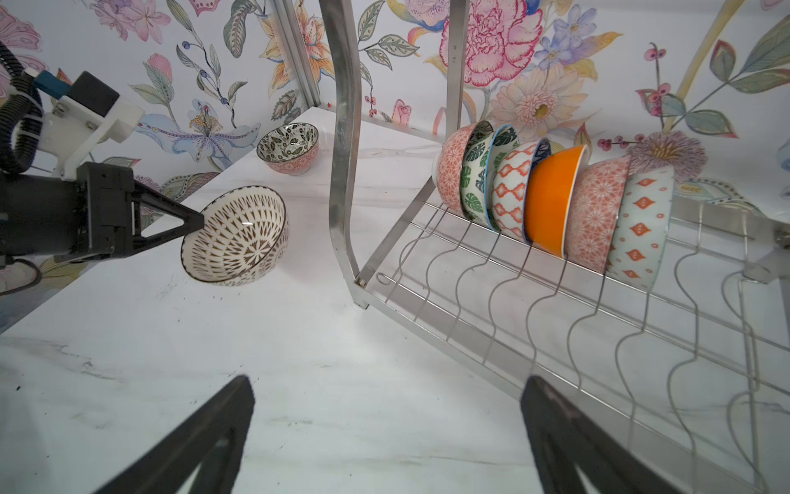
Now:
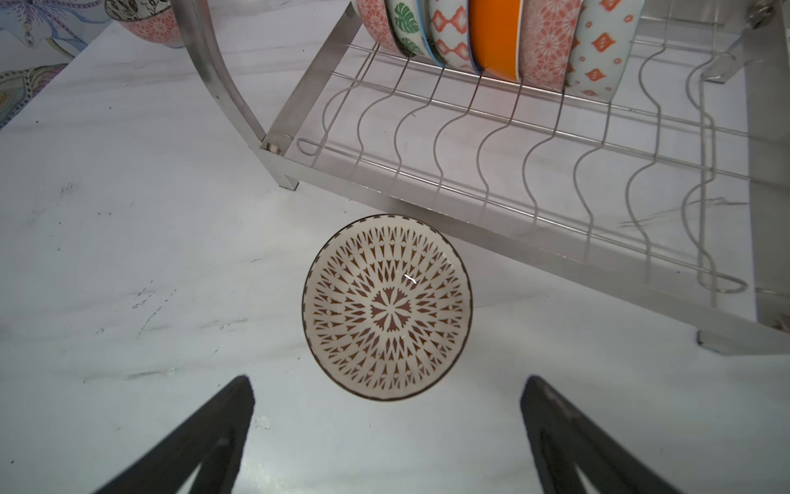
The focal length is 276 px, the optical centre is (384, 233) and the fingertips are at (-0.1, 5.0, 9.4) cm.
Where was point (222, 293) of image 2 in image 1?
[295, 391]
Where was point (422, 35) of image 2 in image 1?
[485, 214]
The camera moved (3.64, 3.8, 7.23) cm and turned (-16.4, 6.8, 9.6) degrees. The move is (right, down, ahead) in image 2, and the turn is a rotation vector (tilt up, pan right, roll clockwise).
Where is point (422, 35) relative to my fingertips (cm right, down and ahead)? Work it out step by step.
Same point in image 1: (485, 214)
Lens distortion: small, but non-square pixels can throw off triangulation
Estimated depth ~ 23.5 cm
Right of the camera ~ 3.2 cm
Down from the camera ~ -15.8 cm
From the fingertips = (right, down, depth) - fingertips = (3.2, -15.8, 23.5) - (-0.1, 5.0, 9.4) = (3.3, -20.8, 14.1) cm
Between the fingers? no
